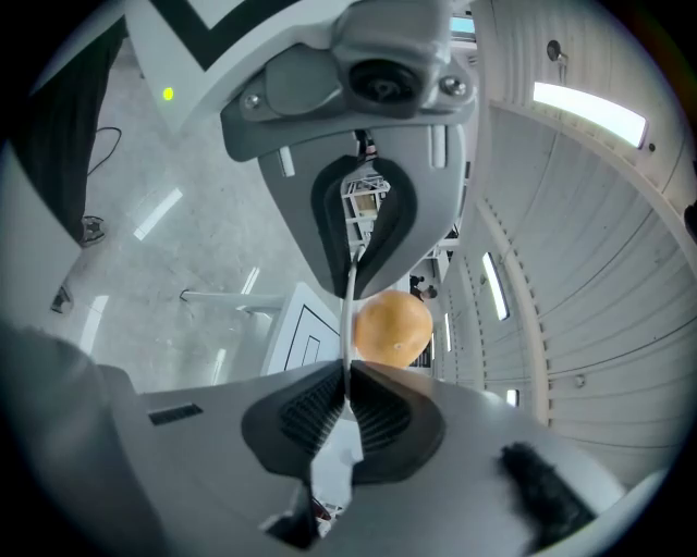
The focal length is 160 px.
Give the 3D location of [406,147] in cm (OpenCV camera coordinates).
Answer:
(2.7, -6.6, 6.9)

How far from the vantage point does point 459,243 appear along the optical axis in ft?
12.251

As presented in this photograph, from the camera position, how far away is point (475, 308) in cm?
308.9

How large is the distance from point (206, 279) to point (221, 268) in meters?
0.122

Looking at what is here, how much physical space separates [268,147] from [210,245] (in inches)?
41.63

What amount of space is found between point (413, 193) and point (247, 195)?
1347 millimetres

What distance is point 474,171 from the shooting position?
2.730m

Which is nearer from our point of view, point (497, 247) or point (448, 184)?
point (448, 184)

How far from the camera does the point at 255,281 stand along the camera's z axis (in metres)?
1.109

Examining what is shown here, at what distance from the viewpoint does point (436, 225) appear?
95 millimetres

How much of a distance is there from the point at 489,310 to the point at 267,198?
384.0cm

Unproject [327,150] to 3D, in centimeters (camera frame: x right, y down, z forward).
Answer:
(-1.4, -6.9, 7.6)

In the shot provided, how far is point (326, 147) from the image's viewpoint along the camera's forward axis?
0.245ft

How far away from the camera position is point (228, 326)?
0.850m

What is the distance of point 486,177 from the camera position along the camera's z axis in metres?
2.383

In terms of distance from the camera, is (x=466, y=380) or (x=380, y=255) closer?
(x=380, y=255)

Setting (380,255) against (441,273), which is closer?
(380,255)
